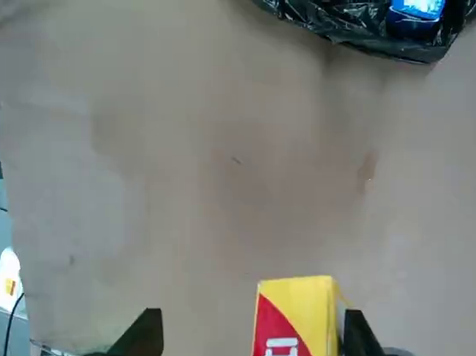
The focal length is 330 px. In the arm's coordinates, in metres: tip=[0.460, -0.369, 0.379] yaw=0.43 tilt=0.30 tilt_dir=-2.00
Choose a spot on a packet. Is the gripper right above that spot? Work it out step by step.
Packet: at (292, 341)
Going straight down, the gripper lands at: (327, 165)
Gap right in the picture ≈ 0.021 m, after correcting for the viewing angle (in raw pixels, the point is left of the landing spot)
Gap up in the picture ≈ 0.005 m, after correcting for the viewing angle (in raw pixels, the point is below the landing spot)
Picture right, in the arm's axes = (cos(yaw), sin(yaw)) = (cos(0.43), sin(0.43)) = (0.909, 0.417)
Picture up, in the arm's axes = (-sin(yaw), cos(yaw)) = (-0.417, 0.909)
Move = gap right × picture right + gap up × picture up = 0.021 × (0.909, 0.417) + 0.005 × (-0.417, 0.909) = (0.017, 0.013) m
Goal = tip + move = (0.460, -0.369) + (0.017, 0.013) = (0.477, -0.356) m
Length of the move = √(0.017² + 0.013²) = 0.021 m
Lined up (within 0.02 m)? 0.021 ≥ 0.02, so no
